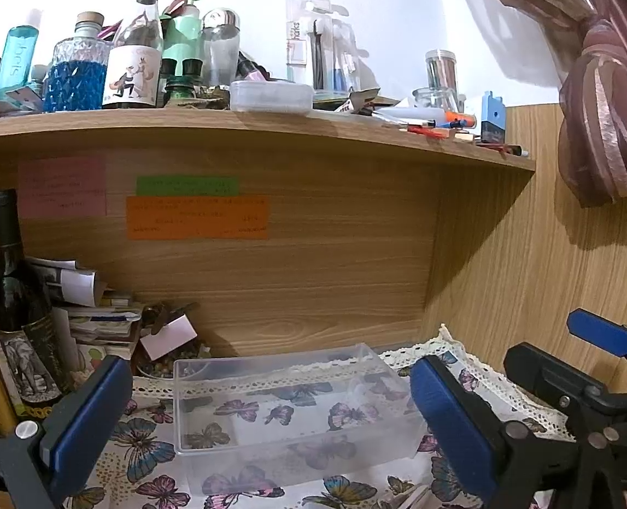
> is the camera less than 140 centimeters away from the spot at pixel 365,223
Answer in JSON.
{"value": true}
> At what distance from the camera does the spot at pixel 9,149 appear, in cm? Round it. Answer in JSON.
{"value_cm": 25}
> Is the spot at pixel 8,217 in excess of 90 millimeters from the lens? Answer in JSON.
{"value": true}
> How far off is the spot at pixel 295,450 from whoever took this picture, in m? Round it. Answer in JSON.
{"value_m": 0.26}
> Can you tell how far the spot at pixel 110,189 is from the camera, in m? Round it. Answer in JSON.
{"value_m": 0.39}
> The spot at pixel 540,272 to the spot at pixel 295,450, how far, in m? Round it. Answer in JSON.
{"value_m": 0.38}
